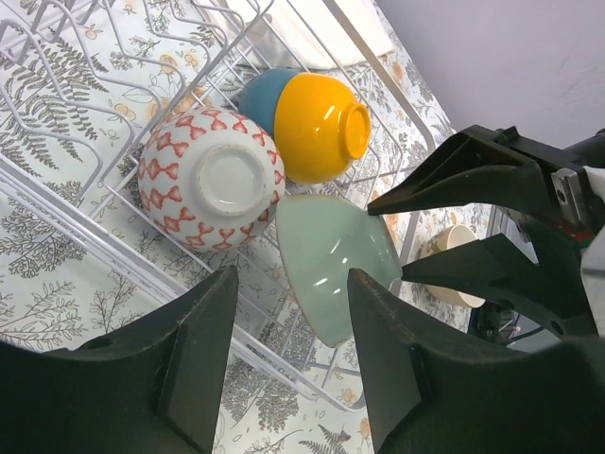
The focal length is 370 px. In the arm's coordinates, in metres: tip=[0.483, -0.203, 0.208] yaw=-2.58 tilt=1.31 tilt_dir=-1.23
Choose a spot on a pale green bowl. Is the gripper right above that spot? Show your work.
Pale green bowl: at (328, 236)
Where the gripper would land: (142, 317)
Error right in the image ≈ 0.068 m
Error up in the image ≈ 0.045 m
Image right, in the arm's axes = (cos(yaw), sin(yaw)) = (cos(-2.58), sin(-2.58)) = (-0.846, -0.533)
Image up, in the arm's axes = (-sin(yaw), cos(yaw)) = (0.533, -0.846)
Move = error right × image right + error up × image up = 0.068 × (-0.846, -0.533) + 0.045 × (0.533, -0.846) = (-0.034, -0.074) m
New position = tip + move = (0.483, -0.203) + (-0.034, -0.074) = (0.449, -0.277) m
Distance to move = √((-0.034)² + (-0.074)²) = 0.081 m
Lined up (within 0.02 m)? 0.081 ≥ 0.02, so no
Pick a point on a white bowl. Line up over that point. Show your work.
White bowl: at (213, 182)
Where the gripper would land: (142, 317)
Error right in the image ≈ 0.006 m
Error up in the image ≈ 0.081 m
Image right, in the arm's axes = (cos(yaw), sin(yaw)) = (cos(-2.58), sin(-2.58)) = (-0.846, -0.533)
Image up, in the arm's axes = (-sin(yaw), cos(yaw)) = (0.533, -0.846)
Move = error right × image right + error up × image up = 0.006 × (-0.846, -0.533) + 0.081 × (0.533, -0.846) = (0.038, -0.072) m
New position = tip + move = (0.483, -0.203) + (0.038, -0.072) = (0.521, -0.275) m
Distance to move = √(0.038² + (-0.072)²) = 0.081 m
Lined up already (within 0.02 m)? 0.081 ≥ 0.02, so no
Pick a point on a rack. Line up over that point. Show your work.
Rack: at (219, 71)
Where the gripper would land: (142, 317)
Error right in the image ≈ 0.038 m
Error up in the image ≈ 0.254 m
Image right, in the arm's axes = (cos(yaw), sin(yaw)) = (cos(-2.58), sin(-2.58)) = (-0.846, -0.533)
Image up, in the arm's axes = (-sin(yaw), cos(yaw)) = (0.533, -0.846)
Move = error right × image right + error up × image up = 0.038 × (-0.846, -0.533) + 0.254 × (0.533, -0.846) = (0.103, -0.235) m
New position = tip + move = (0.483, -0.203) + (0.103, -0.235) = (0.586, -0.438) m
Distance to move = √(0.103² + (-0.235)²) = 0.257 m
Lined up already (within 0.02 m)? 0.257 ≥ 0.02, so no
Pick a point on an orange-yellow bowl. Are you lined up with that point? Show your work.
Orange-yellow bowl: at (322, 125)
Where the gripper would land: (142, 317)
Error right in the image ≈ 0.102 m
Error up in the image ≈ 0.167 m
Image right, in the arm's axes = (cos(yaw), sin(yaw)) = (cos(-2.58), sin(-2.58)) = (-0.846, -0.533)
Image up, in the arm's axes = (-sin(yaw), cos(yaw)) = (0.533, -0.846)
Move = error right × image right + error up × image up = 0.102 × (-0.846, -0.533) + 0.167 × (0.533, -0.846) = (0.003, -0.196) m
New position = tip + move = (0.483, -0.203) + (0.003, -0.196) = (0.486, -0.399) m
Distance to move = √(0.003² + (-0.196)²) = 0.196 m
Lined up (within 0.02 m)? 0.196 ≥ 0.02, so no
